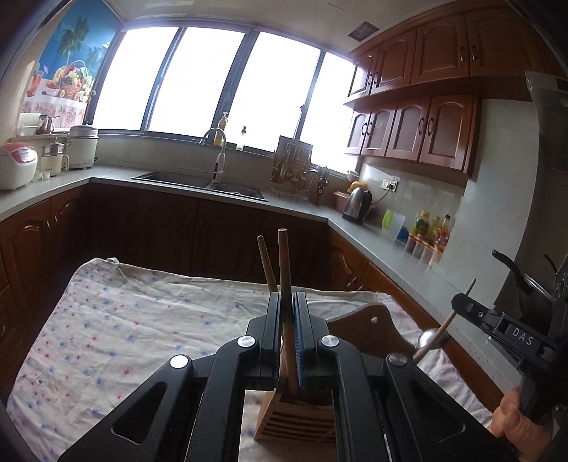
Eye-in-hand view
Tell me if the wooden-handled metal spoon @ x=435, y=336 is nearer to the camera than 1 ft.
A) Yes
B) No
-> A)
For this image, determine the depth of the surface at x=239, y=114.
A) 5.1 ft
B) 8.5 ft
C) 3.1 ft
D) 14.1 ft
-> A)
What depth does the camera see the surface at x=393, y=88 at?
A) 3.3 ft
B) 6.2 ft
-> A)
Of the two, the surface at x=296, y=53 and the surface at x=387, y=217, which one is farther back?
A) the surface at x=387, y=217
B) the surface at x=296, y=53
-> B)
